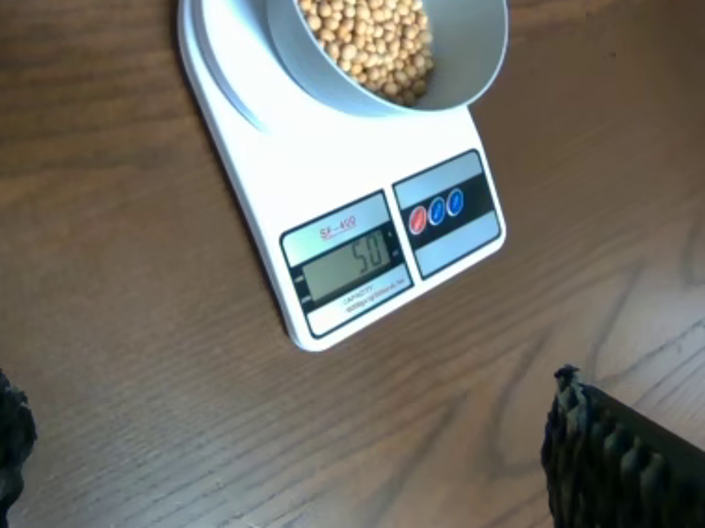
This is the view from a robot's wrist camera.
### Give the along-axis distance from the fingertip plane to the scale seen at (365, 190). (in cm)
21.6 cm.

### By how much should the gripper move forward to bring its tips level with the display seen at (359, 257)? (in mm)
197 mm.

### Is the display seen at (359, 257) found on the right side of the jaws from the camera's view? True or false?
True.

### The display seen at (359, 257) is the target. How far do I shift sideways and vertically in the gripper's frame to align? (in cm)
3.5 cm right, 9.1 cm down.

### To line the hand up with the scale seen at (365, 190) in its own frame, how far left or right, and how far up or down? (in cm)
3.8 cm right, 6.1 cm down.

